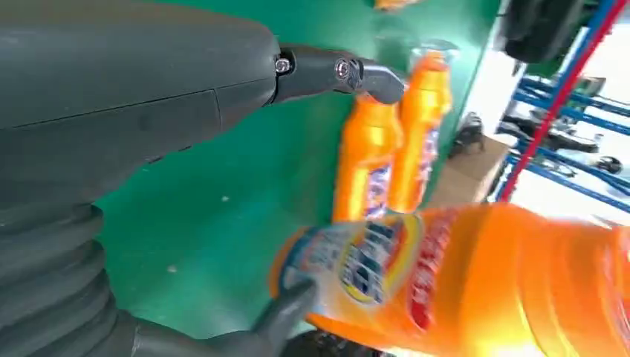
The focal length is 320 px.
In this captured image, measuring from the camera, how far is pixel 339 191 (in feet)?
1.596

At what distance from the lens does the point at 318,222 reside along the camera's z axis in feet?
1.677

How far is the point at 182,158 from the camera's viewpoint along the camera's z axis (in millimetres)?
280

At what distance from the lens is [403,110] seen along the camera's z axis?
1.653 feet

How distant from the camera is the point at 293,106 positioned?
35.5 centimetres

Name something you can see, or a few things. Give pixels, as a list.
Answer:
- held bottle (460, 275)
